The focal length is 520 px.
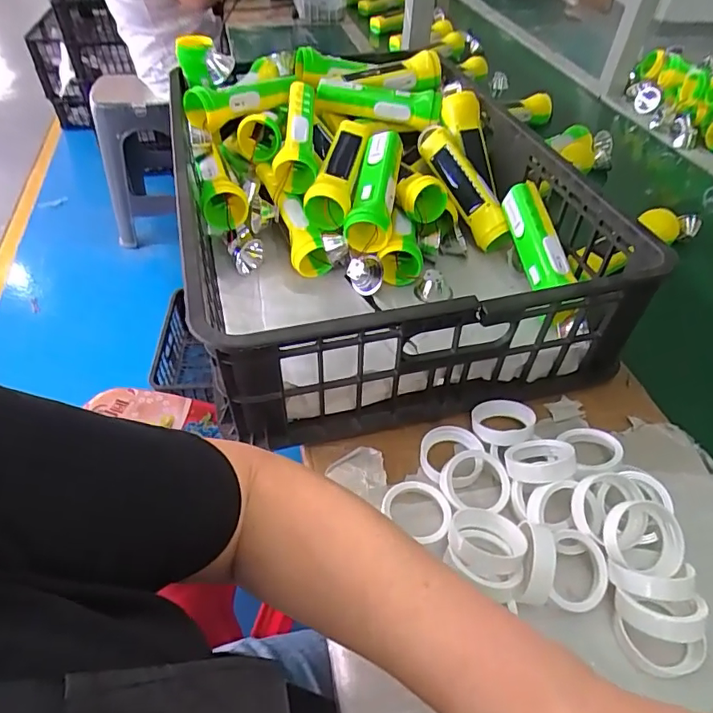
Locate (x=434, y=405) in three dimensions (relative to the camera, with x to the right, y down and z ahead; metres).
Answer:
(0.070, 0.044, 0.466)

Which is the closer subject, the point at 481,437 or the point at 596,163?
the point at 481,437

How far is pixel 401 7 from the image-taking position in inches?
33.41

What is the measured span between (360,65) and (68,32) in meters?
0.743

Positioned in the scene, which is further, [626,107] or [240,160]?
[626,107]

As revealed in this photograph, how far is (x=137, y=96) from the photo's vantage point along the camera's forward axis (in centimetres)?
102.4

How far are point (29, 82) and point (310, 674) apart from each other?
1755 millimetres

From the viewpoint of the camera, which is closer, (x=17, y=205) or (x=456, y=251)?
(x=456, y=251)

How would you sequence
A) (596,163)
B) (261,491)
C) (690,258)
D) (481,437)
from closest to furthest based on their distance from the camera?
(261,491)
(481,437)
(596,163)
(690,258)

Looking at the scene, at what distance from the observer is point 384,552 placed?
259 mm

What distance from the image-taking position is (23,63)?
154.2 centimetres

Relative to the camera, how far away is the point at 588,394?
47.7cm

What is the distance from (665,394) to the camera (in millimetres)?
824

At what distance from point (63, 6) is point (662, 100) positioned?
1.006 m

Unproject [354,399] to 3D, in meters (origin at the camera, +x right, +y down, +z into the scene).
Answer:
(-0.002, 0.036, 0.440)

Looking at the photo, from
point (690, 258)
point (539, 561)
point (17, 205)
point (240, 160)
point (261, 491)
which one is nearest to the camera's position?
point (261, 491)

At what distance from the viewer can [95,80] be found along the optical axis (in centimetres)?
107.2

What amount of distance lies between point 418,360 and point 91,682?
298 millimetres

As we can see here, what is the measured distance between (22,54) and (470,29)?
1.463 metres

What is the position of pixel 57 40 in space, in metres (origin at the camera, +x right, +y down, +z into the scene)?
(-0.602, -0.636, 1.045)

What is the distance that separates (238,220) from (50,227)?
118.6 centimetres

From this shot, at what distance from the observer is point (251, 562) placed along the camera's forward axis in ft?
0.916

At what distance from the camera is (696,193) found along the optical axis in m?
0.782
